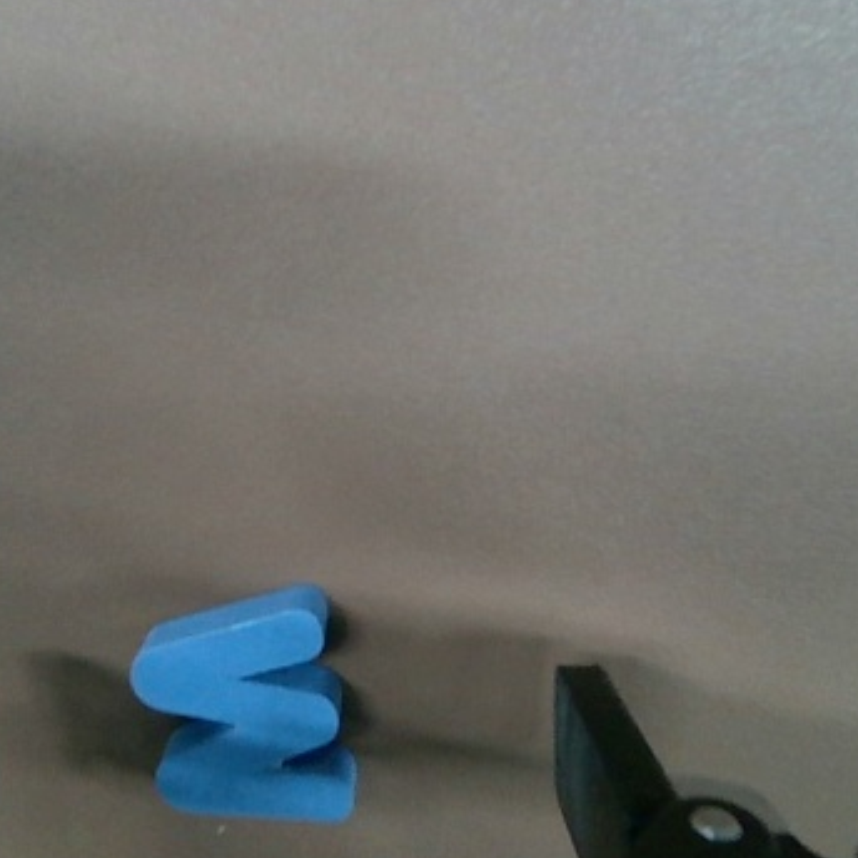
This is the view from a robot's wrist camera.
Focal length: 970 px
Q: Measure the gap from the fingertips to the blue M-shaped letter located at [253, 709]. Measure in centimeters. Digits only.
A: 1.4
